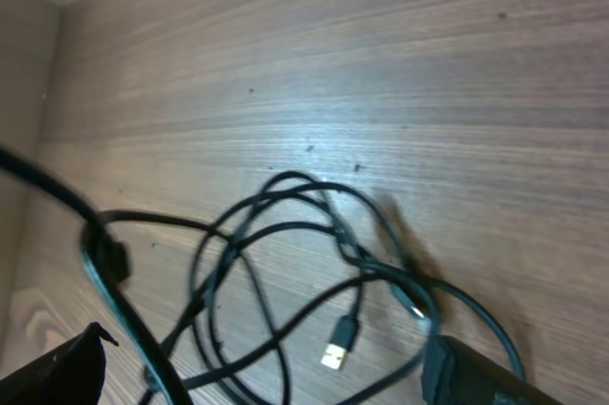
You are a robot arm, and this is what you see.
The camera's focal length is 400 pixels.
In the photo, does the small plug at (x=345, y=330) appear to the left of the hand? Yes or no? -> No.
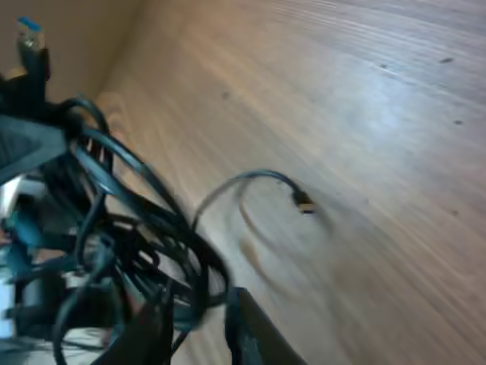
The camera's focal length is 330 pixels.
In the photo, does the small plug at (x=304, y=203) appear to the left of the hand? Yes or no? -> No.
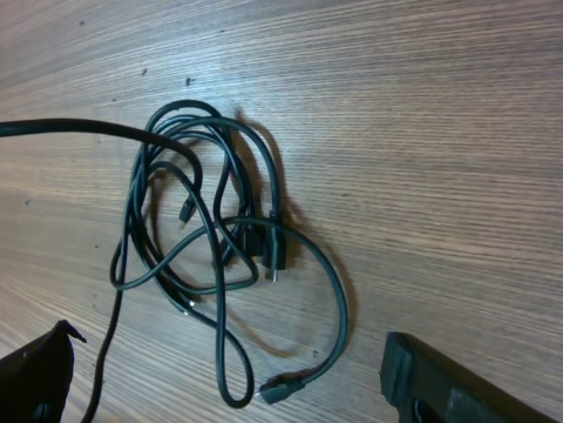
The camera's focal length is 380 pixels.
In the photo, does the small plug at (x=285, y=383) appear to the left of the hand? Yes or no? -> No.
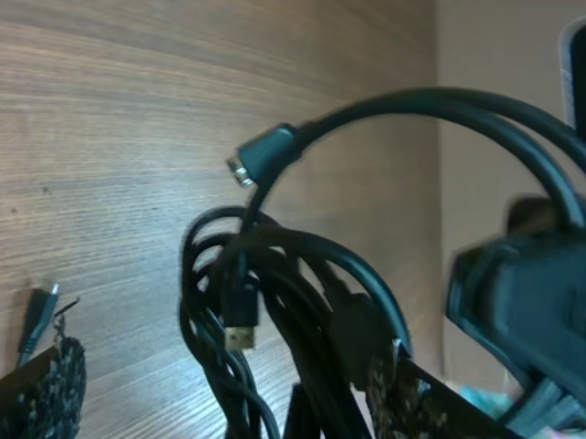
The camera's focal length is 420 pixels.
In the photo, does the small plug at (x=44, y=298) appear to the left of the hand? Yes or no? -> Yes.
